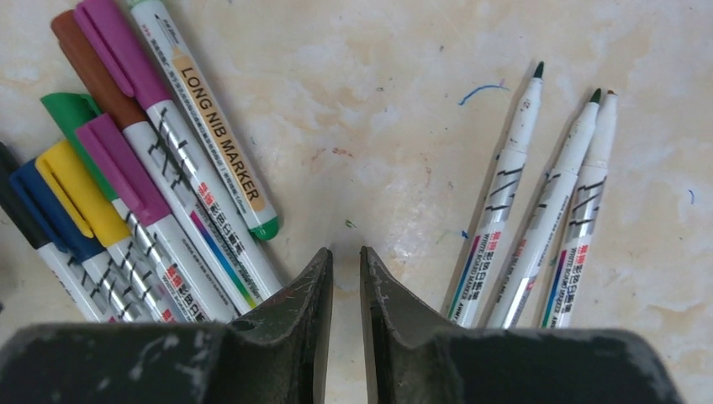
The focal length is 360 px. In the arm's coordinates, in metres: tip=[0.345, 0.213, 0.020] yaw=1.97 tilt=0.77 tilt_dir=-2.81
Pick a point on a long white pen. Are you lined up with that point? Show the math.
Long white pen: pixel (580, 222)
Going straight down, the gripper lands at: (346, 253)
Gap right in the image ≈ 0.095 m
Gap up in the image ≈ 0.014 m
Image right, in the arm's axes = (cos(yaw), sin(yaw)) = (cos(1.97), sin(1.97)) = (-0.389, 0.921)
Image up, in the arm's axes = (-sin(yaw), cos(yaw)) = (-0.921, -0.389)
Move = gap right · image right + gap up · image up = 0.095 · (-0.389, 0.921) + 0.014 · (-0.921, -0.389) = (-0.050, 0.082) m
Goal = tip + move = (0.345, 0.213) + (-0.050, 0.082) = (0.295, 0.295) m
Length of the move = √((-0.050)² + 0.082²) = 0.096 m
Lined up (within 0.02 m)? 0.096 ≥ 0.02, so no
